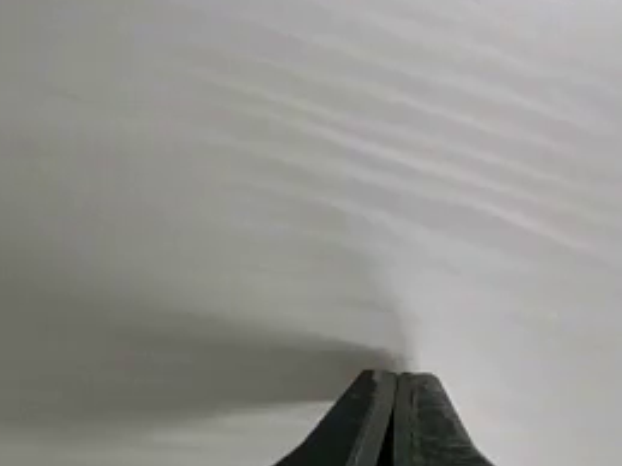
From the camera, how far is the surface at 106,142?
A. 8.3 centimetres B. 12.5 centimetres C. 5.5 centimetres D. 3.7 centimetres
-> B
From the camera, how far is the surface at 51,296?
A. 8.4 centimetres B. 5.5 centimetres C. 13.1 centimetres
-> C
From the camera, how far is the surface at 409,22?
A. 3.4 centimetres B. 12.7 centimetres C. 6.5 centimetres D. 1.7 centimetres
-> B
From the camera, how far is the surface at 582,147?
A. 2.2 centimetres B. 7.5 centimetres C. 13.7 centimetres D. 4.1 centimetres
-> C
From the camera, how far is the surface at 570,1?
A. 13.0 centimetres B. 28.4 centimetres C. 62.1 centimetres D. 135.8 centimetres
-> A
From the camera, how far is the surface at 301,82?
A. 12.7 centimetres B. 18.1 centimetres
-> A
